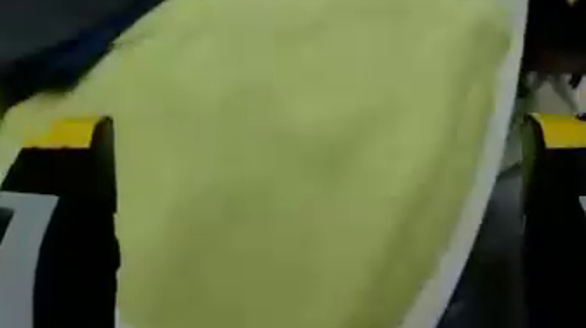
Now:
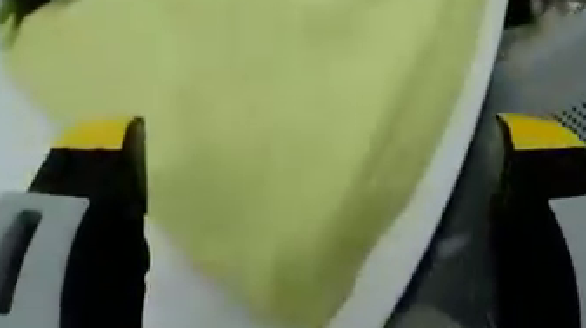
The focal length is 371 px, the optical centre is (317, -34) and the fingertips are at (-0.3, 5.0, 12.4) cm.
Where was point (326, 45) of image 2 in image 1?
[324, 178]
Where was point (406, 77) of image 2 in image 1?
[405, 210]
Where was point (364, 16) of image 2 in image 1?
[365, 145]
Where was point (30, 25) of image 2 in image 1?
[14, 119]
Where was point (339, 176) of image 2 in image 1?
[339, 303]
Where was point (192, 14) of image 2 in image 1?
[184, 134]
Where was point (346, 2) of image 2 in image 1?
[347, 128]
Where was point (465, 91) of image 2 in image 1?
[463, 216]
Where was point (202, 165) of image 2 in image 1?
[197, 278]
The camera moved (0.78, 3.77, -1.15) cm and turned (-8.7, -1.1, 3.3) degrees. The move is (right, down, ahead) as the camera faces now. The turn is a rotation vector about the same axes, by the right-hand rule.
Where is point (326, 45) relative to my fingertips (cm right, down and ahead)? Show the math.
Match in image 1: (324, 178)
Lens distortion: too large to triangulate
Depth by eye: about 18.6 cm
Right of the camera = (x - centre x) * depth / focal length = (326 - 317) * 18.6 / 371 = 0.5 cm
Down from the camera = (y - centre y) * depth / focal length = (45 - (-34)) * 18.6 / 371 = 4.0 cm
From the fingertips = (right, down, depth) - fingertips = (0.5, 4.0, 18.6) - (-0.3, 5.0, 12.4) = (0.8, -1.0, 6.2) cm
Between the fingers? no
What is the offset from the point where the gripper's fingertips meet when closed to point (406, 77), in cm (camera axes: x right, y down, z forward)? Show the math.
Match in image 1: (405, 210)
Lens distortion: too large to triangulate
Depth by eye: about 17.5 cm
Right of the camera: about 4.4 cm
Down from the camera: about 5.5 cm
From the fingertips = (right, down, depth) - fingertips = (4.4, 5.5, 17.5) - (-0.3, 5.0, 12.4) = (4.7, 0.5, 5.1) cm
Between the fingers? no
